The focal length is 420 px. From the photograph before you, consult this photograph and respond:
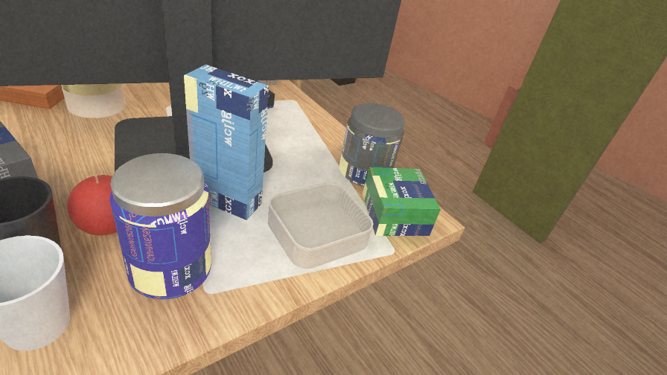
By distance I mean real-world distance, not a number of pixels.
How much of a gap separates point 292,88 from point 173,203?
555 millimetres

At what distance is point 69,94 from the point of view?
65.5 cm

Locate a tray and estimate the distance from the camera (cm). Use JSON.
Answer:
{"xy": [318, 224], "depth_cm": 56.0}

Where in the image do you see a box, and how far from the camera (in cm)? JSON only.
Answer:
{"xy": [400, 202], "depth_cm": 54.6}

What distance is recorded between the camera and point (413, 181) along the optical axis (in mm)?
587

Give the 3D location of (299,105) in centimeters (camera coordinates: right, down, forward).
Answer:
(-6.6, -16.1, 82.0)

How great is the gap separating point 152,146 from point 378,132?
1.099 ft

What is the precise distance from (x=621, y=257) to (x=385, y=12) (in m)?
1.933

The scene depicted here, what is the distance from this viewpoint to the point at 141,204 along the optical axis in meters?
0.359

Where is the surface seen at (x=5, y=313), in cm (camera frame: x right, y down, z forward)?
(-25.8, 9.9, 33.0)

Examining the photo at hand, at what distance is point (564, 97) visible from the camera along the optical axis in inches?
66.54

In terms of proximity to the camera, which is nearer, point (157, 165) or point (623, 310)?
point (157, 165)

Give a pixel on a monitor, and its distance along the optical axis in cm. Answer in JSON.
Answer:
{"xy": [185, 46], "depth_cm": 52.8}

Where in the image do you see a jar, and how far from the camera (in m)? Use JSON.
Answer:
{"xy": [162, 224], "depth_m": 0.370}

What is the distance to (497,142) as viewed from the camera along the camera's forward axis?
199.4 centimetres

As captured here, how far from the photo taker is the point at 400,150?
2.411m

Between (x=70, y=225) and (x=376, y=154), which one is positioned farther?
(x=376, y=154)

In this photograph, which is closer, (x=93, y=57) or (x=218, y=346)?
(x=218, y=346)

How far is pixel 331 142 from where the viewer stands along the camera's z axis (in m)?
0.731

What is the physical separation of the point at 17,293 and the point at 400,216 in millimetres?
417

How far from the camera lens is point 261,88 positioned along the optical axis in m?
0.461
